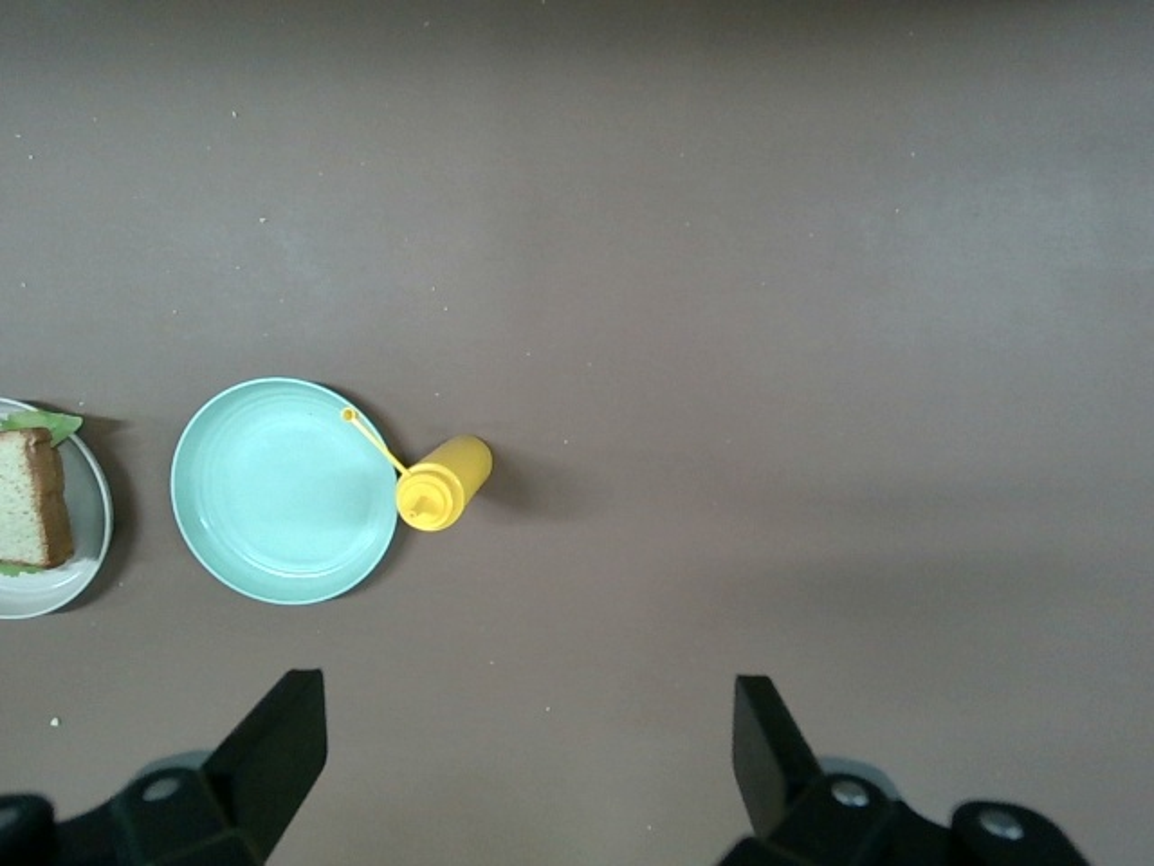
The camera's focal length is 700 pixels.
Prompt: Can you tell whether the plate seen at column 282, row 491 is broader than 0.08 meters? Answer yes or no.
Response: Yes

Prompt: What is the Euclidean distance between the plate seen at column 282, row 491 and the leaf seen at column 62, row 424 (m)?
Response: 0.196 meters

